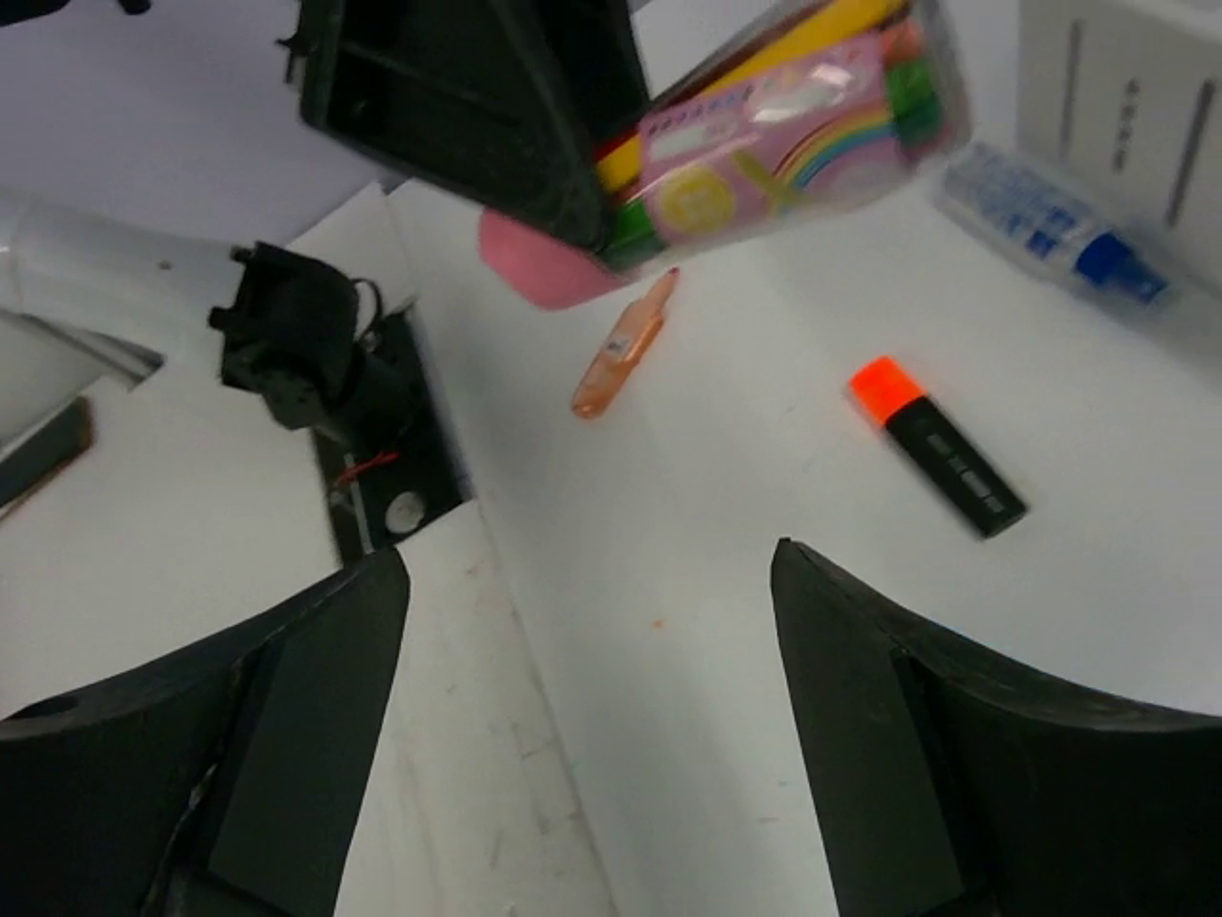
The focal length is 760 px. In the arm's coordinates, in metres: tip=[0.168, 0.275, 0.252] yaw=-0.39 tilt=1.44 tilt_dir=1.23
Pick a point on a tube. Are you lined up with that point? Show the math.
Tube: pixel (764, 134)
Spot straight below the gripper: (824, 761)
Gap right in the image ≈ 0.051 m (measured in the arm's xy plane; from this camera angle, the point appears left of the landing spot)
Gap up in the image ≈ 0.077 m
Image right, in the arm's axes = (cos(yaw), sin(yaw)) = (cos(-0.39), sin(-0.39)) = (0.925, -0.380)
Image up, in the arm's axes = (-sin(yaw), cos(yaw)) = (0.380, 0.925)
Move = gap right × image right + gap up × image up = 0.051 × (0.925, -0.380) + 0.077 × (0.380, 0.925) = (0.076, 0.052) m
New position = tip + move = (0.168, 0.275) + (0.076, 0.052) = (0.244, 0.327) m
Distance to move = √(0.076² + 0.052²) = 0.092 m
Lined up (within 0.02 m)? 0.092 ≥ 0.02, so no
